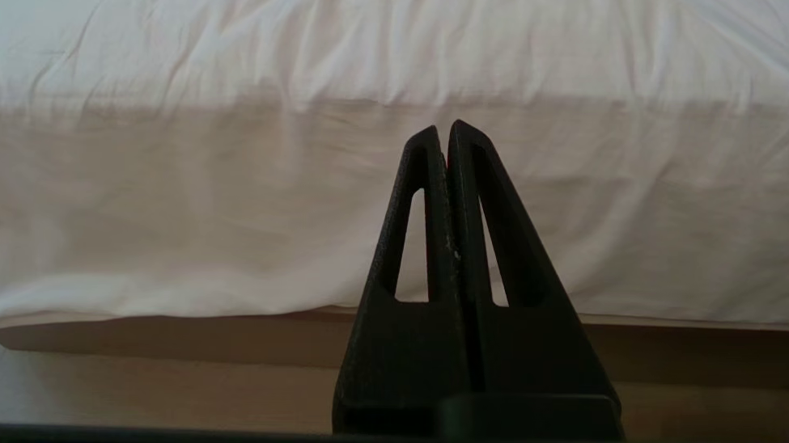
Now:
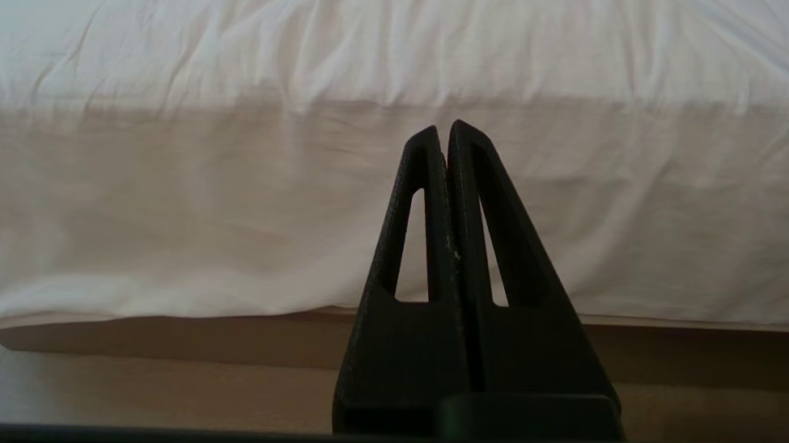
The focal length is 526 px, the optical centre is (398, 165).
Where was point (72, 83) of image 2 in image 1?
[70, 82]
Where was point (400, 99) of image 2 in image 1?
[401, 97]
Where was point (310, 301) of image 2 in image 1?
[309, 301]
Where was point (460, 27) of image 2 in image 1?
[461, 25]
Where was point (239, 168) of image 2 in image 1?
[238, 167]
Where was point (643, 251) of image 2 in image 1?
[644, 251]
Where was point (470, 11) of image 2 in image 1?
[470, 10]
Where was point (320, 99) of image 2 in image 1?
[319, 98]
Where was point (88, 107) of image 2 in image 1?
[86, 105]
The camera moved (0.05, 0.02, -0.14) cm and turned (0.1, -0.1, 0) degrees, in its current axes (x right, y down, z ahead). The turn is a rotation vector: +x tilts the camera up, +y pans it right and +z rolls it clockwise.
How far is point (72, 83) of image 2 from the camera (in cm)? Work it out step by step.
Same point in image 1: (70, 82)
Lens distortion: small
With the camera's turn undone = (70, 82) rotated by (-0.1, 0.1, 0) degrees = (71, 83)
Disparity in x = 71 − 72 = -1 px, too small to triangulate
Depth ≈ 37.1 cm
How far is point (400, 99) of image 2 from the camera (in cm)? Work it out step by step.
Same point in image 1: (401, 97)
Lens distortion: small
With the camera's turn undone = (401, 97) rotated by (-0.1, 0.1, 0) degrees = (402, 98)
Disparity in x = 402 − 400 = 2 px, too small to triangulate
Depth ≈ 35.6 cm
